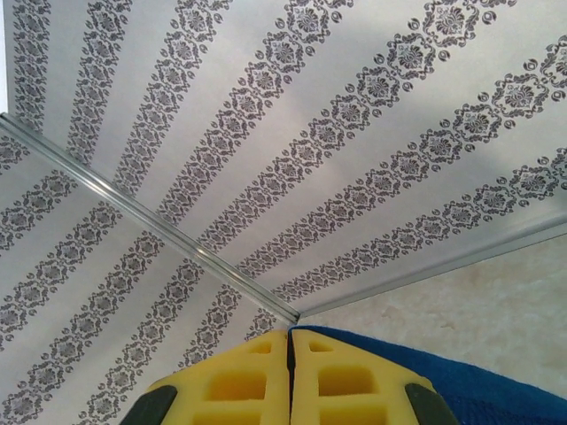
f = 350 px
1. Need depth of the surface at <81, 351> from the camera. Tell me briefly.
Estimated at 77 centimeters.
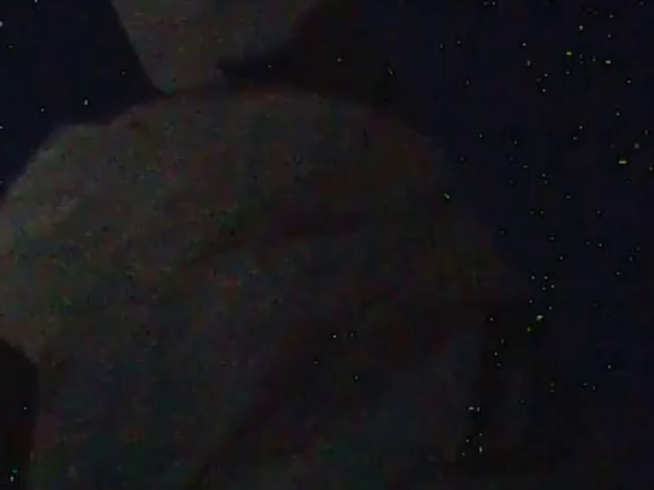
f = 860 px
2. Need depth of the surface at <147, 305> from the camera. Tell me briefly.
Estimated at 9 centimeters.
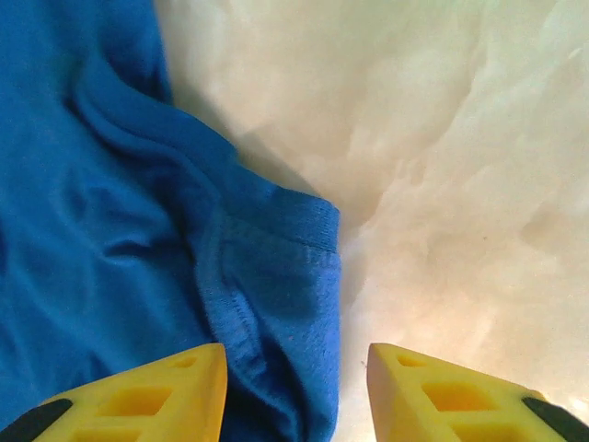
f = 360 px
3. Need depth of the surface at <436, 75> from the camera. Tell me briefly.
Estimated at 11 centimeters.
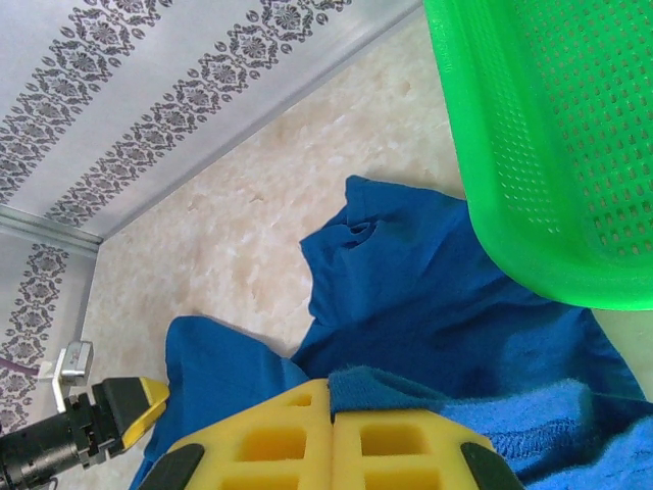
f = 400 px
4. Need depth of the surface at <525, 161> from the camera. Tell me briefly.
Estimated at 26 centimeters.
